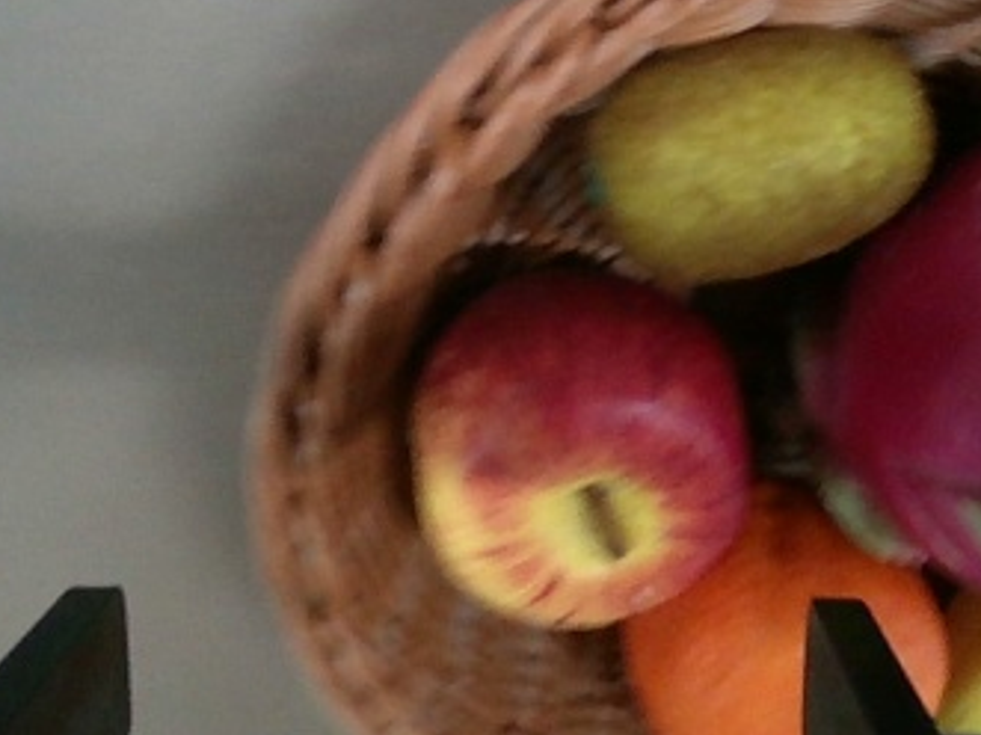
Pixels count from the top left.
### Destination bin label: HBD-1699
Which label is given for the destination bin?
The destination bin's label is HBD-1699.

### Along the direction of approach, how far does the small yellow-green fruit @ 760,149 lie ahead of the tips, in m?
0.048 m more.

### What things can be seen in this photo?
A wicker basket holding an apple, an orange, an oval yellow-green fruit, a dark pink fruit and part of something yellow, with two dark gripper fingers in front.

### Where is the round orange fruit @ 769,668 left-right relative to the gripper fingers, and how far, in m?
Looks like 0.059 m right.

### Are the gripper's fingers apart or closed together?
The gripper's fingers are apart.

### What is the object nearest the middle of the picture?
A red and yellow apple

